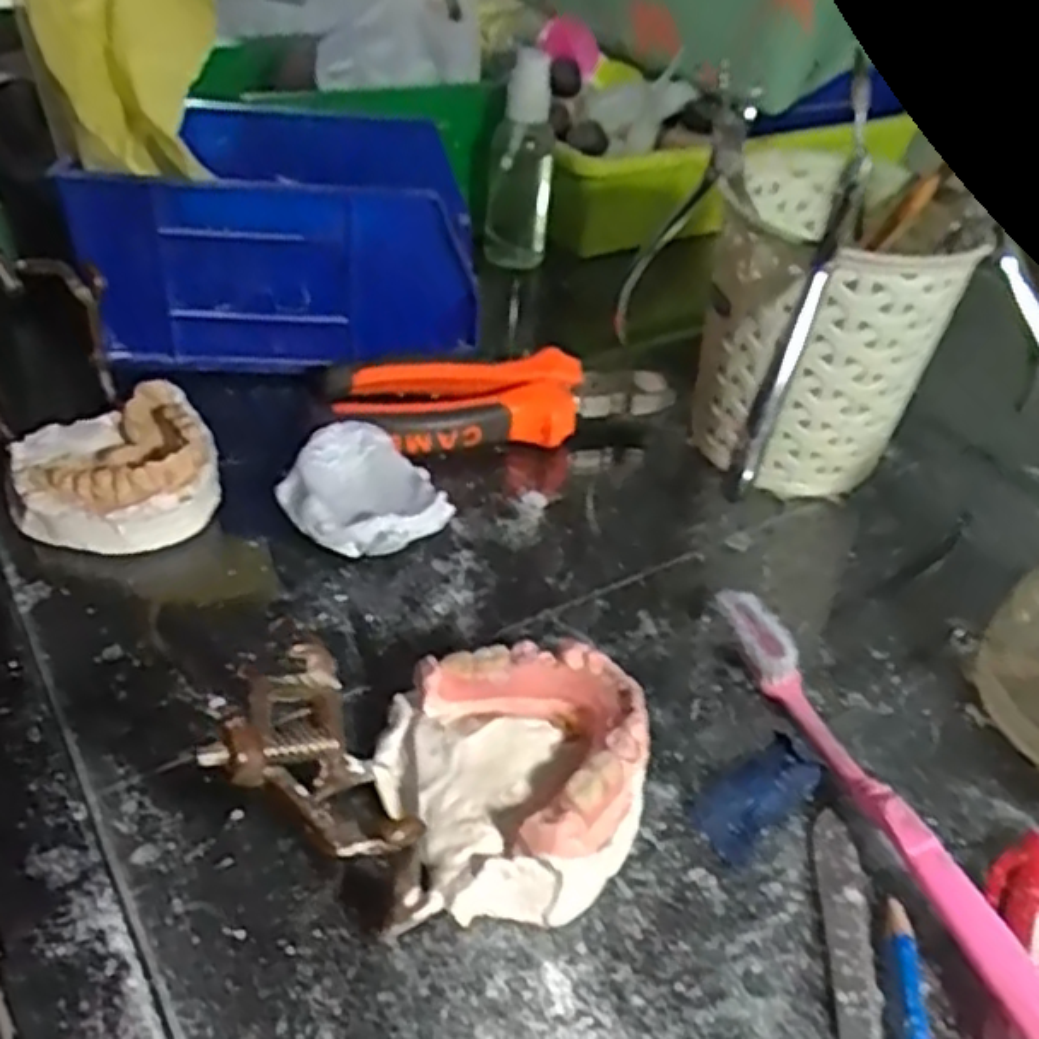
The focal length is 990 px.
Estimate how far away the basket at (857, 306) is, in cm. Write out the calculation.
Endpoints: (842, 162), (758, 487)
Actual size ≈ 14.0 cm
Apparent size = √((842 − 758)² + (487 − 162)²) = 336 px
Depth = focal length × actual size / apparent size = 990 × 14.0 / 336 = 41.2 cm
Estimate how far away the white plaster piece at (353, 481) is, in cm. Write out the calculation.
Endpoints: (314, 431), (429, 536)
Actual size ≈ 5.7 cm
Apparent size = √((429 − 314)² + (536 − 431)²) = 156 px
Depth = focal length × actual size / apparent size = 990 × 5.7 / 156 = 36.2 cm
